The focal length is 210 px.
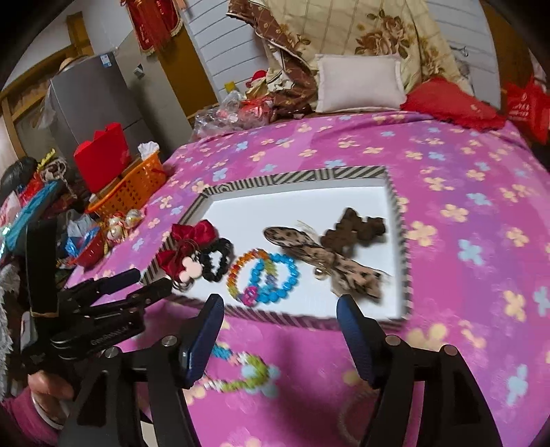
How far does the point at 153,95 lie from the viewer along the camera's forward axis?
1.179 metres

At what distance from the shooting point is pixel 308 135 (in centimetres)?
48.4

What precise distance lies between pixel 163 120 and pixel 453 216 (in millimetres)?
1923

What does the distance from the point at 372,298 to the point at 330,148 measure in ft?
1.227

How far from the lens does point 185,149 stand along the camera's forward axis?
0.818 m

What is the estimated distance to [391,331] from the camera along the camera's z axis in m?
0.155

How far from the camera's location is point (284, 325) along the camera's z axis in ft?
0.649

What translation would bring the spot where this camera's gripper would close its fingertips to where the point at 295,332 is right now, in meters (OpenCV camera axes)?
(0.016, 0.047, 0.061)

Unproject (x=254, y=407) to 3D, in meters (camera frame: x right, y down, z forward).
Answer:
(-0.020, 0.145, 0.148)

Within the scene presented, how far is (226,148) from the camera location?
68.6cm

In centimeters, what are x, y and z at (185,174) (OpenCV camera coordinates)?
(-30.8, -23.7, 63.9)

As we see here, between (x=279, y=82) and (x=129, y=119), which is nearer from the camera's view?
(x=279, y=82)

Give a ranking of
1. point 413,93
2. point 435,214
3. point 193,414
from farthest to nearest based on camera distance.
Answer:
point 413,93 > point 435,214 > point 193,414

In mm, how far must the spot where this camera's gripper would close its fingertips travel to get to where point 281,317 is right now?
53

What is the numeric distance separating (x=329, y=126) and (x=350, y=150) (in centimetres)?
18.4

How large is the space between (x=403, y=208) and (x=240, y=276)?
23.7 cm

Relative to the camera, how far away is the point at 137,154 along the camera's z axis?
1.985 feet

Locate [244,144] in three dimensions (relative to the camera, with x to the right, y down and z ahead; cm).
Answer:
(-10.3, -32.0, 61.8)

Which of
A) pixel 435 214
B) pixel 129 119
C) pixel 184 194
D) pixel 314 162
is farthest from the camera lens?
pixel 129 119

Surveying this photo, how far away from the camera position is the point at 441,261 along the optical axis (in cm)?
18.2

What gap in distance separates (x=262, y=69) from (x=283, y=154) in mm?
907

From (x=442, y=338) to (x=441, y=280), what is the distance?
63 mm

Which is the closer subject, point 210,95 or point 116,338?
point 116,338

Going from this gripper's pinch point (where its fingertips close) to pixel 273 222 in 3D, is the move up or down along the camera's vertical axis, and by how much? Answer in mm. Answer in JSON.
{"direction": "up", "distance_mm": 69}

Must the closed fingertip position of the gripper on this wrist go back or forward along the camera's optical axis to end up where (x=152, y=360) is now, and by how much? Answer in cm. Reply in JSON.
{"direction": "back", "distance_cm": 6.8}

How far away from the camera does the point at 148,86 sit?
1.118 metres

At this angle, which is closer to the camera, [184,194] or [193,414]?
[193,414]
